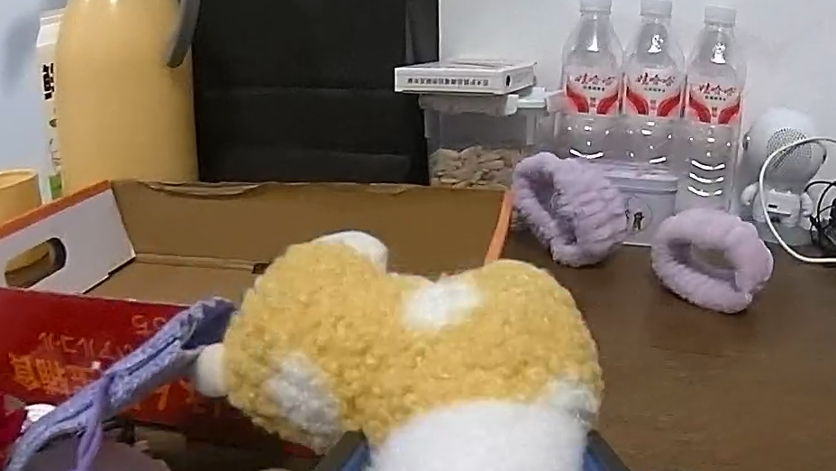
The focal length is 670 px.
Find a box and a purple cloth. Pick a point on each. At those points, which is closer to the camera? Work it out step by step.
Box: pixel (133, 250), depth ≈ 50.2 cm
Purple cloth: pixel (694, 234), depth ≈ 45.2 cm
Compare the depths: 45.2 < 50.2
Closer to the camera: purple cloth
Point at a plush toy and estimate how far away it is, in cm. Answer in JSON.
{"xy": [468, 380], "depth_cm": 13.3}
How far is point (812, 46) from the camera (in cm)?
61.1
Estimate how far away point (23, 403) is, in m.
0.295
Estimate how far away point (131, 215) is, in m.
0.492
